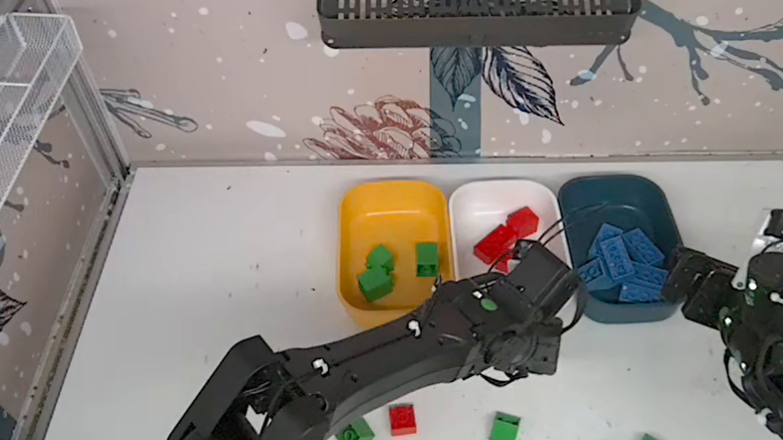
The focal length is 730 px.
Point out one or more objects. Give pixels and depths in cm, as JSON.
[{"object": "black hanging wire basket", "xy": [574, 0], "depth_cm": 107.8}]
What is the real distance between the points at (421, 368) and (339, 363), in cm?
7.8
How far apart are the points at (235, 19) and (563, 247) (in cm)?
58.7
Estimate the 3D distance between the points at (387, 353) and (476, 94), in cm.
70.6
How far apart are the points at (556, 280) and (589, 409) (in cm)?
32.2
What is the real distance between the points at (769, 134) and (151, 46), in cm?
102.2
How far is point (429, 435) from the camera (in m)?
0.91
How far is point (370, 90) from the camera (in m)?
1.18
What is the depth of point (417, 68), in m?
1.15
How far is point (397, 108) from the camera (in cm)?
120.8
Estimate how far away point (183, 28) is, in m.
1.08
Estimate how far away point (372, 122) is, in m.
1.22
